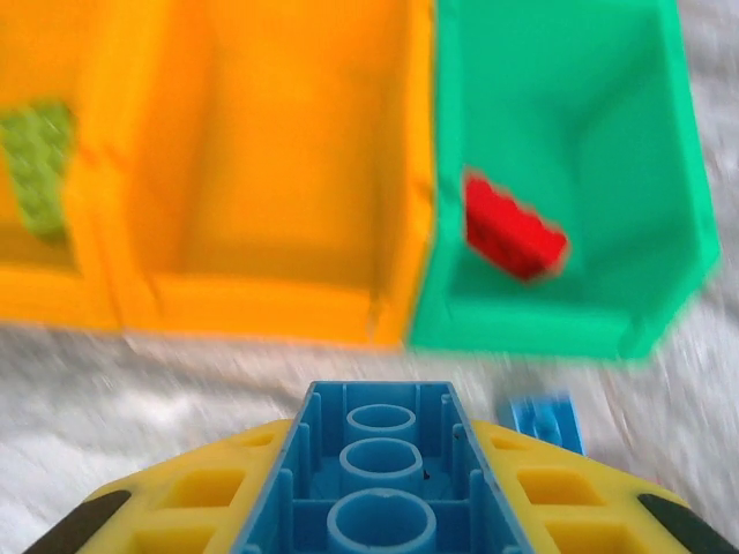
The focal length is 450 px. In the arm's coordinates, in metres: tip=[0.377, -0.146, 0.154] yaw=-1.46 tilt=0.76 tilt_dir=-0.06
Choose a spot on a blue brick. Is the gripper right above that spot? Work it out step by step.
Blue brick: pixel (375, 456)
Spot straight below the gripper: (381, 448)
Error right in the picture ≈ -0.003 m
Error up in the picture ≈ -0.001 m
Picture right, in the arm's axes = (cos(yaw), sin(yaw)) = (cos(-1.46), sin(-1.46)) = (0.111, -0.994)
Picture up, in the arm's axes = (-sin(yaw), cos(yaw)) = (0.994, 0.111)
Move = error right × picture right + error up × picture up = -0.003 × (0.111, -0.994) + (-0.001) × (0.994, 0.111) = (-0.001, 0.003) m
New position = tip + move = (0.377, -0.146) + (-0.001, 0.003) = (0.376, -0.143) m
Distance to move = √((-0.001)² + 0.003²) = 0.003 m
Lined up (within 0.02 m)? 0.003 < 0.02, so yes
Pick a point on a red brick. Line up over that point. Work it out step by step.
Red brick: pixel (512, 237)
Spot straight below the gripper: (381, 448)
Error right in the picture ≈ 0.081 m
Error up in the picture ≈ 0.091 m
Picture right, in the arm's axes = (cos(yaw), sin(yaw)) = (cos(-1.46), sin(-1.46)) = (0.111, -0.994)
Picture up, in the arm's axes = (-sin(yaw), cos(yaw)) = (0.994, 0.111)
Move = error right × picture right + error up × picture up = 0.081 × (0.111, -0.994) + 0.091 × (0.994, 0.111) = (0.099, -0.070) m
New position = tip + move = (0.377, -0.146) + (0.099, -0.070) = (0.476, -0.216) m
Distance to move = √(0.099² + (-0.070)²) = 0.121 m
Lined up already (within 0.02 m)? 0.121 ≥ 0.02, so no
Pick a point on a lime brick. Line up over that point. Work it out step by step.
Lime brick: pixel (35, 167)
Spot straight below the gripper: (381, 448)
Error right in the picture ≈ -0.147 m
Error up in the picture ≈ 0.118 m
Picture right, in the arm's axes = (cos(yaw), sin(yaw)) = (cos(-1.46), sin(-1.46)) = (0.111, -0.994)
Picture up, in the arm's axes = (-sin(yaw), cos(yaw)) = (0.994, 0.111)
Move = error right × picture right + error up × picture up = -0.147 × (0.111, -0.994) + 0.118 × (0.994, 0.111) = (0.101, 0.159) m
New position = tip + move = (0.377, -0.146) + (0.101, 0.159) = (0.478, 0.013) m
Distance to move = √(0.101² + 0.159²) = 0.188 m
Lined up already (within 0.02 m)? 0.188 ≥ 0.02, so no
